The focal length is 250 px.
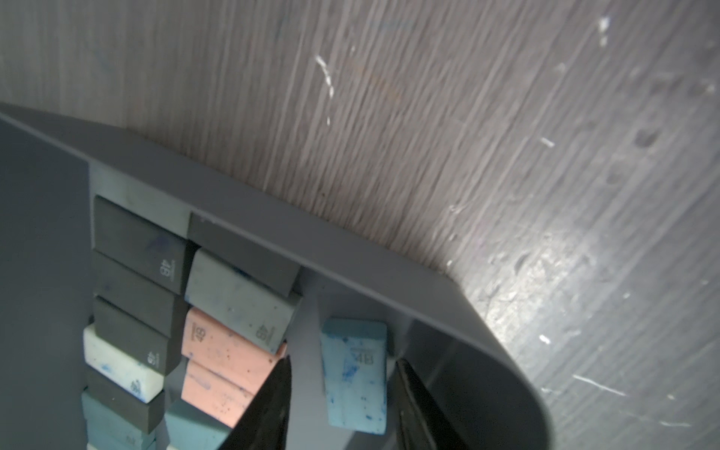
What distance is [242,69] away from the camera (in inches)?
3.45

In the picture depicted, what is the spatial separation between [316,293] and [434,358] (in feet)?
0.174

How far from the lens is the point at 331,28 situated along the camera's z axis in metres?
0.077

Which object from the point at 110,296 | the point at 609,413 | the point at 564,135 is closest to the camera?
the point at 564,135

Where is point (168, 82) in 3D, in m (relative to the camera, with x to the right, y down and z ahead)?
(-0.069, -0.051, 0.096)

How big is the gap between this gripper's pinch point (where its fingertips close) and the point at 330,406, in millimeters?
23

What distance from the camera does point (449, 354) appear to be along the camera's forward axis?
0.320ft

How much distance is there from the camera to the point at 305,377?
121 millimetres

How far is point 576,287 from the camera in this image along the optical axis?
3.26 inches

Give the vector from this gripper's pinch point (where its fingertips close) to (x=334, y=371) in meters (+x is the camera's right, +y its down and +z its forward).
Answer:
(-0.006, 0.003, 0.005)

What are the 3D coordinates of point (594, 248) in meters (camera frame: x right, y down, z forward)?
(0.077, 0.006, 0.078)

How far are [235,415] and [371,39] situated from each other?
6.19 inches

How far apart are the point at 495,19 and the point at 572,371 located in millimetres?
112

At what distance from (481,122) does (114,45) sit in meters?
0.136

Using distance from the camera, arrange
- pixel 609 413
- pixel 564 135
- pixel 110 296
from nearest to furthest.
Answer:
pixel 564 135
pixel 609 413
pixel 110 296

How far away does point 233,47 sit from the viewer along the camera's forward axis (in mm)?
86

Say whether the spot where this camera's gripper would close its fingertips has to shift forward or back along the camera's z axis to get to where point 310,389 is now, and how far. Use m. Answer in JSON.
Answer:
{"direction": "forward", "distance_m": 0.028}

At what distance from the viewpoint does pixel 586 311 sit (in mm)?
84

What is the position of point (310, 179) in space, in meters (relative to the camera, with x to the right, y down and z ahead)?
(-0.014, -0.016, 0.093)

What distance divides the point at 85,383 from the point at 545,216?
235mm

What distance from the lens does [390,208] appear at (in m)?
0.089

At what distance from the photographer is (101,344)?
129 mm

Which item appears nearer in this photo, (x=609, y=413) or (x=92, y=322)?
(x=609, y=413)

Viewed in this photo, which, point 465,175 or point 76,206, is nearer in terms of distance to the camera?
point 465,175

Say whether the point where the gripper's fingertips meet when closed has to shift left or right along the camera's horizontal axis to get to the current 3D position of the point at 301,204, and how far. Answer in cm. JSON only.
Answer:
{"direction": "left", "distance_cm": 1.9}

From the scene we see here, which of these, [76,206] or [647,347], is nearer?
[647,347]

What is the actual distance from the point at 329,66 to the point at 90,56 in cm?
10.0
